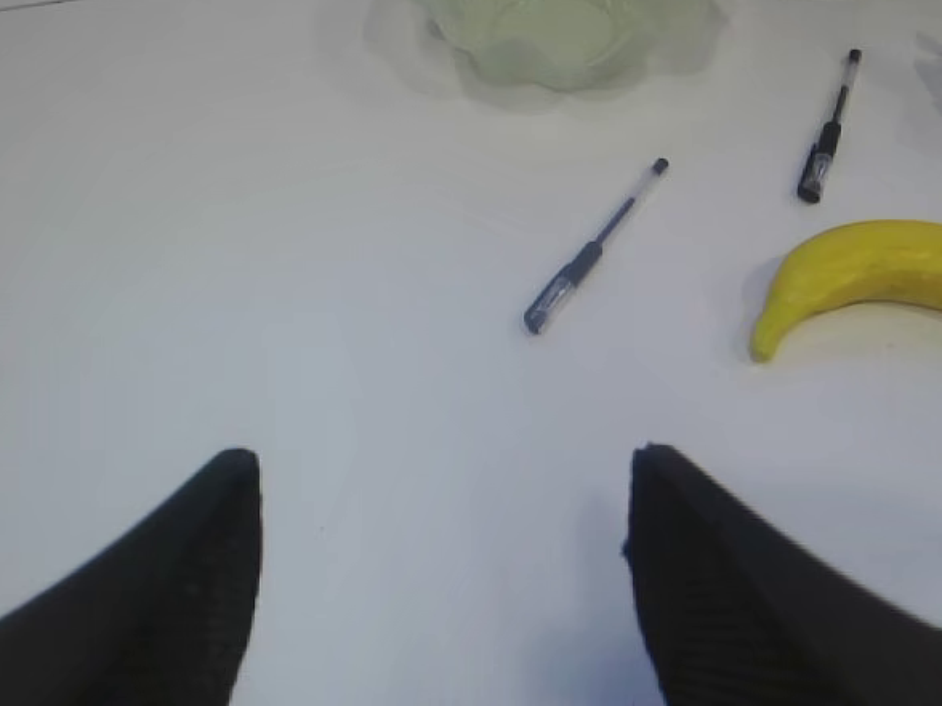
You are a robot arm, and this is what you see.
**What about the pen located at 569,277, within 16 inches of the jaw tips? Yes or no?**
yes

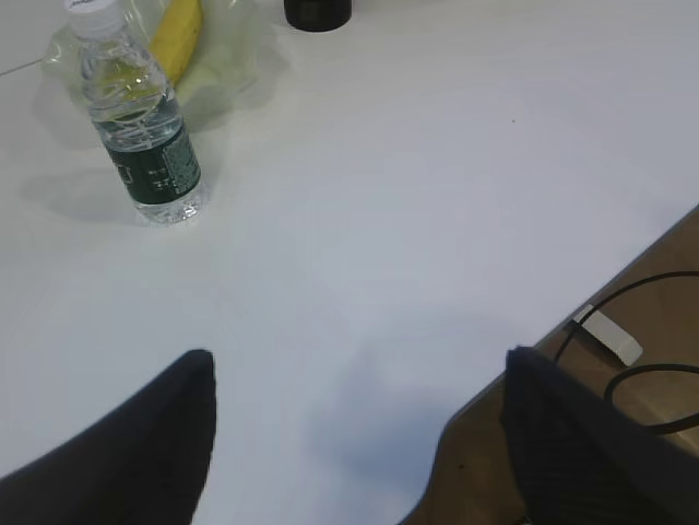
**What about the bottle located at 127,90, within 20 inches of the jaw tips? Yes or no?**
yes

